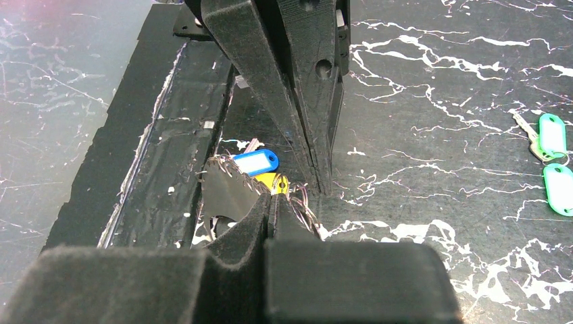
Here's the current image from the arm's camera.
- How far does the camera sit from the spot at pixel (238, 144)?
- about 28.3 centimeters
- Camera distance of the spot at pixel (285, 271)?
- about 3.2 centimeters
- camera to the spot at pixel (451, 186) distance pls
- about 25.5 centimeters
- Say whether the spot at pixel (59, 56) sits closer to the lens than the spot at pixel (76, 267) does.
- no
